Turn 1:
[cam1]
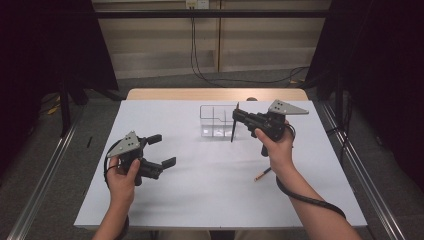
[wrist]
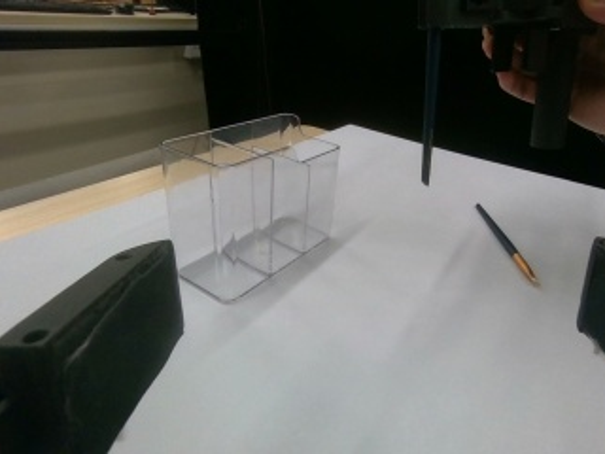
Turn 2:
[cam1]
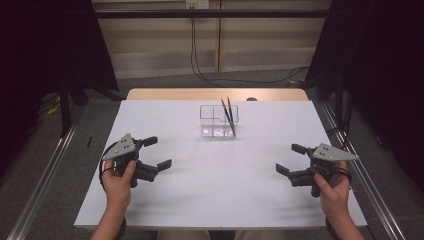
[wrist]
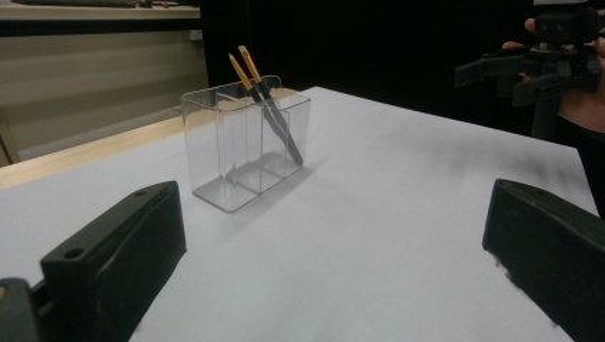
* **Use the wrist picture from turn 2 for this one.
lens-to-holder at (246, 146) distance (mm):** 273
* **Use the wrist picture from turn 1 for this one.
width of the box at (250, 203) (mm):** 130
